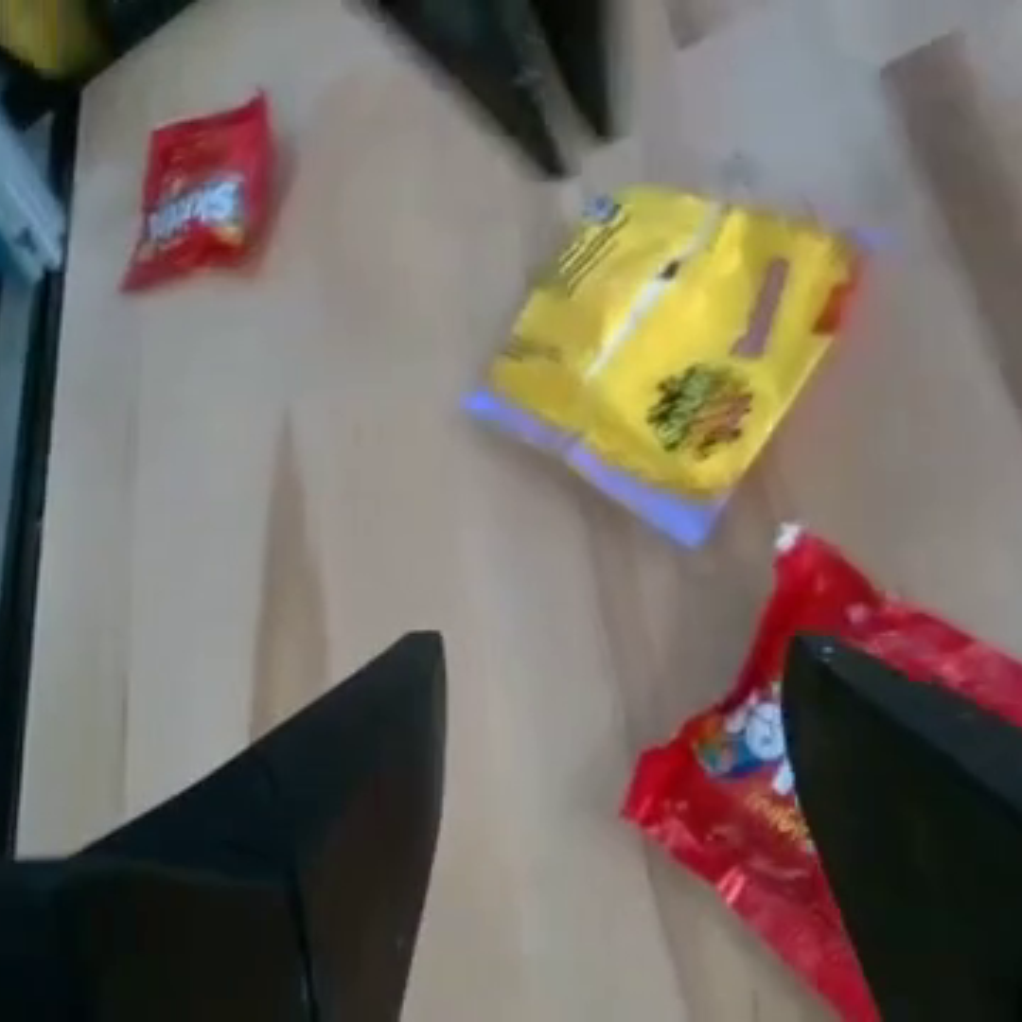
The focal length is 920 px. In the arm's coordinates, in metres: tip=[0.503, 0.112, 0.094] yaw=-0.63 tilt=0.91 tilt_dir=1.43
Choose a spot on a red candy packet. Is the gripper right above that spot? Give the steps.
Red candy packet: pixel (708, 804)
Spot straight below the gripper: (836, 769)
Gap right in the picture ≈ -0.023 m
Gap up in the picture ≈ -0.007 m
Picture right, in the arm's axes = (cos(yaw), sin(yaw)) = (cos(-0.63), sin(-0.63)) = (0.808, -0.589)
Picture up, in the arm's axes = (-sin(yaw), cos(yaw)) = (0.589, 0.808)
Move = gap right × picture right + gap up × picture up = -0.023 × (0.808, -0.589) + (-0.007) × (0.589, 0.808) = (-0.023, 0.008) m
Goal = tip + move = (0.503, 0.112) + (-0.023, 0.008) = (0.480, 0.120) m
Distance to move = √((-0.023)² + 0.008²) = 0.024 m
Lined up (within 0.02 m)? 0.024 ≥ 0.02, so no
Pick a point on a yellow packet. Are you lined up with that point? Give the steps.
Yellow packet: pixel (671, 339)
Spot straight below the gripper: (836, 769)
Gap right in the picture ≈ -0.023 m
Gap up in the picture ≈ 0.100 m
Picture right, in the arm's axes = (cos(yaw), sin(yaw)) = (cos(-0.63), sin(-0.63)) = (0.808, -0.589)
Picture up, in the arm's axes = (-sin(yaw), cos(yaw)) = (0.589, 0.808)
Move = gap right × picture right + gap up × picture up = -0.023 × (0.808, -0.589) + 0.100 × (0.589, 0.808) = (0.040, 0.094) m
Goal = tip + move = (0.503, 0.112) + (0.040, 0.094) = (0.543, 0.206) m
Distance to move = √(0.040² + 0.094²) = 0.102 m
Lined up (within 0.02 m)? 0.102 ≥ 0.02, so no
